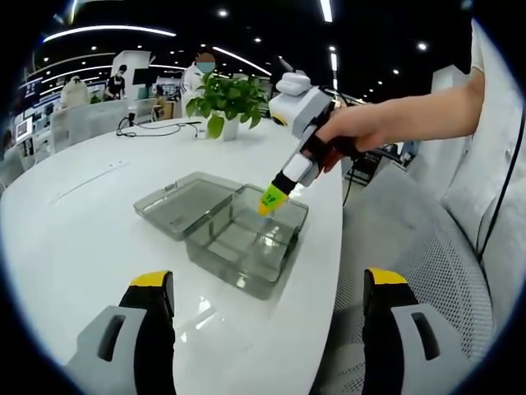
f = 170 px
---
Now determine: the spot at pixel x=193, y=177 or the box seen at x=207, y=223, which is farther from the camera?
The spot at pixel x=193, y=177.
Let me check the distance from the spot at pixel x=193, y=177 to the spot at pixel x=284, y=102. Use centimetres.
22.3 cm.
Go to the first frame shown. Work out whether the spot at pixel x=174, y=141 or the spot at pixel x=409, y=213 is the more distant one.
The spot at pixel x=174, y=141.
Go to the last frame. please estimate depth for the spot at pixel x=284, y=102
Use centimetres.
20.0 cm.
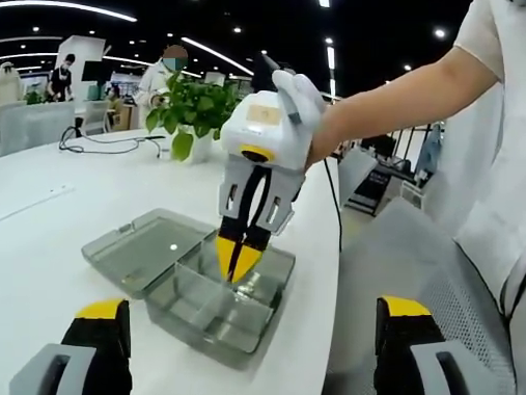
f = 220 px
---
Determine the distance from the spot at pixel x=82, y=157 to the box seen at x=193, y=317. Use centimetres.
69.1 cm.
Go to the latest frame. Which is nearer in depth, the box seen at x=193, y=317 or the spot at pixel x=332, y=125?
The box seen at x=193, y=317.
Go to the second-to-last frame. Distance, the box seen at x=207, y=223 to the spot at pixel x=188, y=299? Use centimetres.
10.2 cm.
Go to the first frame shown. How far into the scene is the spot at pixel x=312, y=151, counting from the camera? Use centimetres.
19.3 cm.
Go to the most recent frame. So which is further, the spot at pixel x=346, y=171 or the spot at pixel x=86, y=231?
The spot at pixel x=346, y=171.
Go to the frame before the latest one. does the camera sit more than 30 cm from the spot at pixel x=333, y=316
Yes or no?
No.
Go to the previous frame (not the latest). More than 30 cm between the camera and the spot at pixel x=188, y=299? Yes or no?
No.
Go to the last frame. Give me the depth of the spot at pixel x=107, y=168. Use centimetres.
50.2 cm.
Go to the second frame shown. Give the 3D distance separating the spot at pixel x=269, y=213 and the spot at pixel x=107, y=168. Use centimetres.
54.3 cm.
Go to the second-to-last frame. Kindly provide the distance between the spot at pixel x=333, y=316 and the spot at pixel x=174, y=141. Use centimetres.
72.1 cm.
